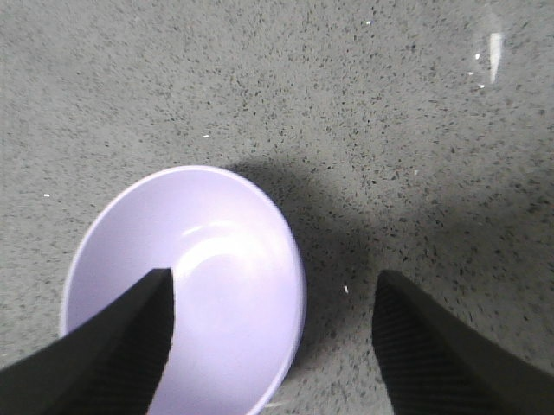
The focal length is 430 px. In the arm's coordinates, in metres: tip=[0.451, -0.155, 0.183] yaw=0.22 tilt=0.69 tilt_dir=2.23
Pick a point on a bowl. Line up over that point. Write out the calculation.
Bowl: at (199, 220)
Going straight down, the gripper lands at: (337, 300)
Gap right in the picture ≈ -0.074 m
Gap up in the picture ≈ 0.041 m
Picture right, in the arm's axes = (cos(yaw), sin(yaw)) = (cos(0.22), sin(0.22)) = (0.976, 0.218)
Picture up, in the arm's axes = (-sin(yaw), cos(yaw)) = (-0.218, 0.976)
Move = gap right * picture right + gap up * picture up = -0.074 * (0.976, 0.218) + 0.041 * (-0.218, 0.976) = (-0.081, 0.024) m
New position = tip + move = (0.451, -0.155) + (-0.081, 0.024) = (0.370, -0.131) m
Length of the move = sqrt((-0.081)^2 + 0.024^2) = 0.084 m
Lined up to begin with (within 0.02 m)? 0.084 >= 0.02, so no
